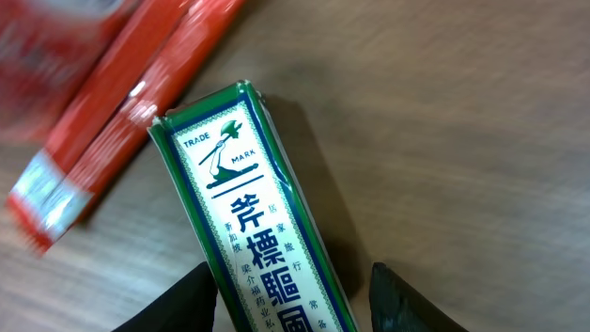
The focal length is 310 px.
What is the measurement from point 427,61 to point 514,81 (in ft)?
0.088

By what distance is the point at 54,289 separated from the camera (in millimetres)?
124

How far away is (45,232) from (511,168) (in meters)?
0.166

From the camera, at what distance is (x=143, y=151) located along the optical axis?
4.52 inches

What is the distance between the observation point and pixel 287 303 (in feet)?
0.264

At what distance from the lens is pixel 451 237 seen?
0.099m

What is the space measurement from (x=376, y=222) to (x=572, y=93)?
0.233 feet

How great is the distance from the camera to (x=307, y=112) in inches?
4.12

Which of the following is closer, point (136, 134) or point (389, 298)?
point (389, 298)

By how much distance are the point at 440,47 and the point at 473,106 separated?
22 mm

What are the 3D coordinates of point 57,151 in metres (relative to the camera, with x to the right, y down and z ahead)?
(-0.086, -0.005, 0.109)

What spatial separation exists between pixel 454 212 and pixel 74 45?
13.4 cm

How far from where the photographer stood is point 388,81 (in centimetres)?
10.0

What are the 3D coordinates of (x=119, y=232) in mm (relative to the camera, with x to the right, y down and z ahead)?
(-69, 26, 118)

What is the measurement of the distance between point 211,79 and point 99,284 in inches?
3.67

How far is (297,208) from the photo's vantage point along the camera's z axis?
0.260 feet

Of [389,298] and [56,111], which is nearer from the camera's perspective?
[389,298]

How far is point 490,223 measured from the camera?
0.097 metres

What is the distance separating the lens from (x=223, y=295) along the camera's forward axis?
0.082 m

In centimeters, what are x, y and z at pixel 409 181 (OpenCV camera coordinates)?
(3.8, 0.5, 10.1)
